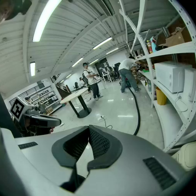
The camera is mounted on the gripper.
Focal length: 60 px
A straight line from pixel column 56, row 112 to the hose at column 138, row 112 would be 4.38 m long.
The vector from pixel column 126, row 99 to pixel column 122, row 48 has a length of 6.40 m.
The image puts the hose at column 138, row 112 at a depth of 1.16 m.
